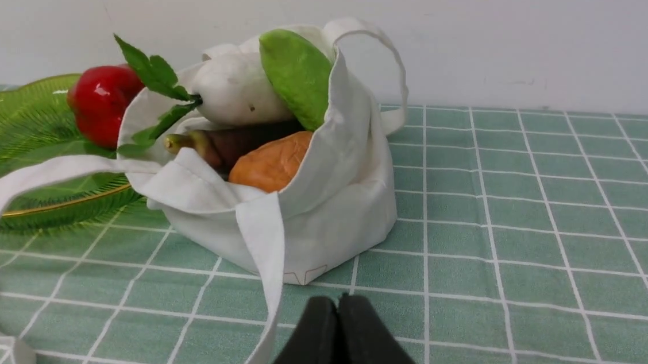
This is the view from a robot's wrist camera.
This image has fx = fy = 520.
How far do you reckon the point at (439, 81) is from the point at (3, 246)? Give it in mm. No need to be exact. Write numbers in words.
four hundred forty-five millimetres

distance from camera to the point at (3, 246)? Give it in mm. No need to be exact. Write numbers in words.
three hundred sixty-nine millimetres

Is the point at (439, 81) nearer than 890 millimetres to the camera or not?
yes

